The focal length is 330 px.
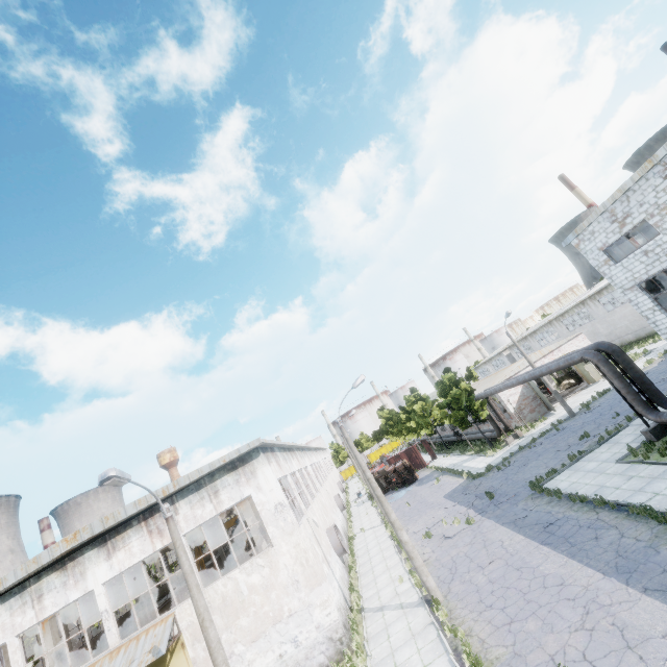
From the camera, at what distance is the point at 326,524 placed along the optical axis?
25.5 metres

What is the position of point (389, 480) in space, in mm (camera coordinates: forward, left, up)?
(43938, -7346, -19429)

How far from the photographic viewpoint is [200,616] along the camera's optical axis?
9938 millimetres

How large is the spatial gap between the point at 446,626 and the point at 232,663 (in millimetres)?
9603

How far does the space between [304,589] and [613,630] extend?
38.2ft

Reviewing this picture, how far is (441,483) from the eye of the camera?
33156 millimetres

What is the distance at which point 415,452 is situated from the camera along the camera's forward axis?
46.5 metres

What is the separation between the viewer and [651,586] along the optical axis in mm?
9484

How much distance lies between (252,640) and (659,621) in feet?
49.0

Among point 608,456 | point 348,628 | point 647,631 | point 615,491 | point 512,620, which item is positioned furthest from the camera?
point 608,456

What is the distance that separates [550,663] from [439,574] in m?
8.39

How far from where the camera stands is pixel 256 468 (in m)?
17.2

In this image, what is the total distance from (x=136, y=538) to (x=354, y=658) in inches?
451

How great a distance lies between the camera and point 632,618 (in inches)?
352

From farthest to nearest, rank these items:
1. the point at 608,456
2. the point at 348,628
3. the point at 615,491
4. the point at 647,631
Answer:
the point at 608,456, the point at 348,628, the point at 615,491, the point at 647,631

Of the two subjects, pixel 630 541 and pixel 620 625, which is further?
pixel 630 541

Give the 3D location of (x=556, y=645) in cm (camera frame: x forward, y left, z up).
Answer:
(945, -631, -885)

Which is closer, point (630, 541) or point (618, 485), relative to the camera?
point (630, 541)

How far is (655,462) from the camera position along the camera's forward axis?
1496 centimetres

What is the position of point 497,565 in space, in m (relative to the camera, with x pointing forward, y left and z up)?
(14.69, -7.23, -10.21)

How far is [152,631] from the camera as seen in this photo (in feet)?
48.6

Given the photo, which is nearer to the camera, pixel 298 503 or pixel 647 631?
pixel 647 631

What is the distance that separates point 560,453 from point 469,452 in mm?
16940
